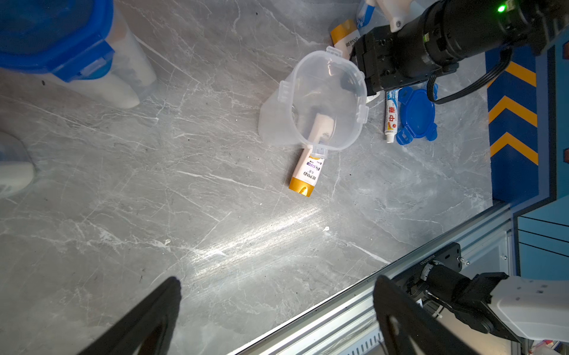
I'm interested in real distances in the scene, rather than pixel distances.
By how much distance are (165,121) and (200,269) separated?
0.20 meters

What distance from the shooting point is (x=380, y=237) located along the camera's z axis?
1.265 feet

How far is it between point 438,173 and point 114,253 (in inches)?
22.83

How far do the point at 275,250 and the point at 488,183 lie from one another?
0.55 metres

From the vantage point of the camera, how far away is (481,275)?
1.171 ft

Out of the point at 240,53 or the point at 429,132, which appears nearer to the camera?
the point at 240,53

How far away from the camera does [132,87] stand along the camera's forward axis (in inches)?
8.32

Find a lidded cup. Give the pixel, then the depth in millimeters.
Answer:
(77, 52), 114 millimeters

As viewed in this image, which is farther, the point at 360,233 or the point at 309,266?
the point at 360,233

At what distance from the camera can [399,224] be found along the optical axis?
0.40 m

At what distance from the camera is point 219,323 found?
0.30 m

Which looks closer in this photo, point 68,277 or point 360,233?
point 68,277

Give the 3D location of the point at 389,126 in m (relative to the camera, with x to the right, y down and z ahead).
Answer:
(0.198, -0.080, 0.353)

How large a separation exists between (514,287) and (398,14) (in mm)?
406

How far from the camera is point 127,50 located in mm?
167

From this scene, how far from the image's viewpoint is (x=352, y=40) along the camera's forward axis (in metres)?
0.30

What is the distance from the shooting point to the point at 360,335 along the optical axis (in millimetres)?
391

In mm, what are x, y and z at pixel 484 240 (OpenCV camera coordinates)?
(508, 152, 489)
